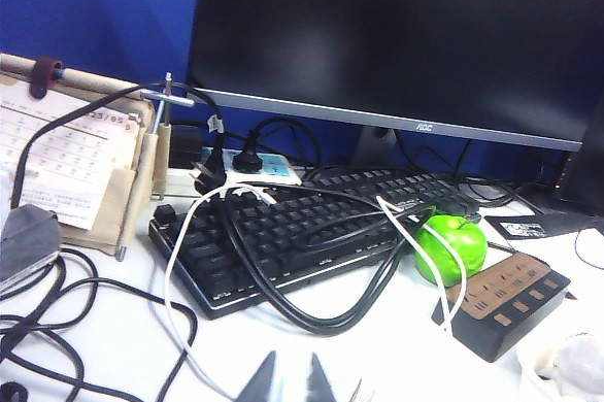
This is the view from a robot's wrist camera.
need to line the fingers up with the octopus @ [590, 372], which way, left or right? Hmm, right.
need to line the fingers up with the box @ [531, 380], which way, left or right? Hmm, right.
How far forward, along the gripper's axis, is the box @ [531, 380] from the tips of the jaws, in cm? The box @ [531, 380]: 17.5cm.
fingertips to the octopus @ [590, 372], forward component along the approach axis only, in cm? Roughly 18.7cm ahead of the tips.
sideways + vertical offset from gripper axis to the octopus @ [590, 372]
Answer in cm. Move the gripper 20.8cm right and 24.3cm down.
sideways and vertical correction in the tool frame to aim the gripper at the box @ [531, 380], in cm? It's 15.5cm right and 23.6cm down.
